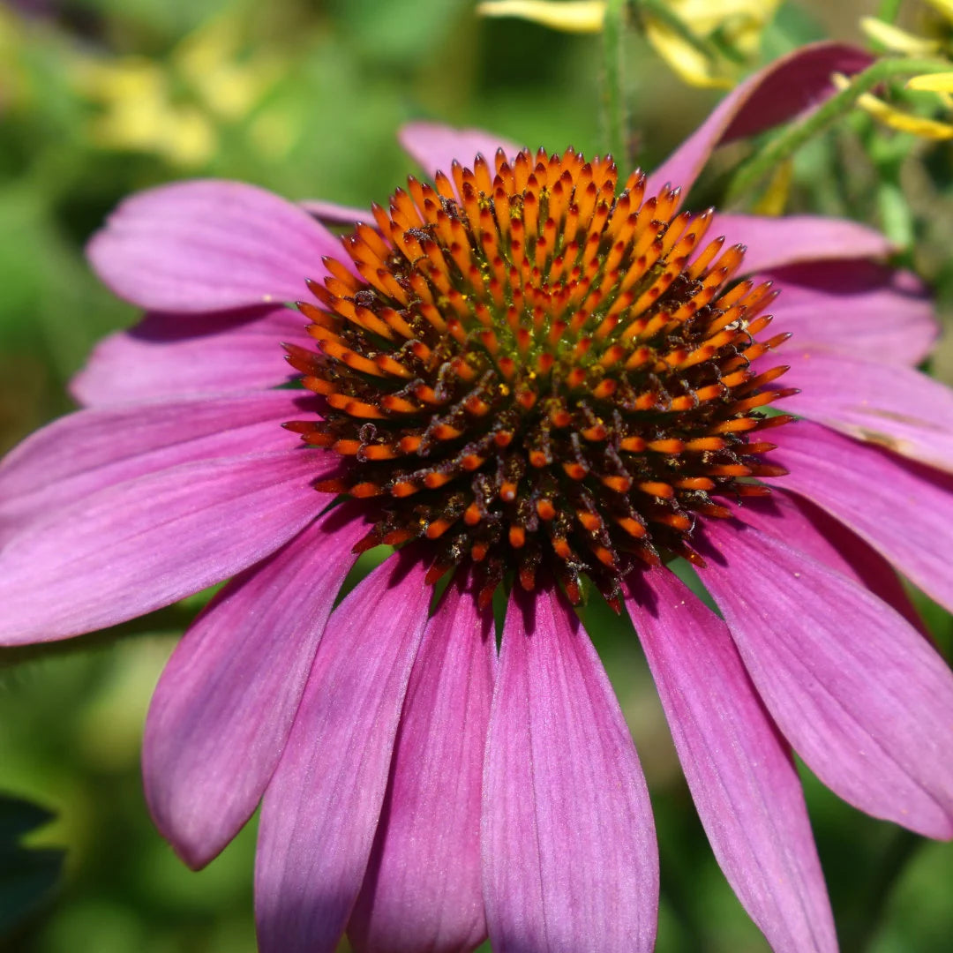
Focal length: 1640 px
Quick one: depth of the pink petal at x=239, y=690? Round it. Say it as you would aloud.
eleven centimetres
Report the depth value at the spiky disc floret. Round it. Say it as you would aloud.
twelve centimetres
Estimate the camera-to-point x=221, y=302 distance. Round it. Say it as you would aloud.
thirteen centimetres
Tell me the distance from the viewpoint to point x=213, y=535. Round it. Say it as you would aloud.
twelve centimetres
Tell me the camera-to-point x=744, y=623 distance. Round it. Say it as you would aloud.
twelve centimetres
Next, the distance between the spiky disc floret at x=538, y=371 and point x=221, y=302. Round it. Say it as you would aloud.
three centimetres
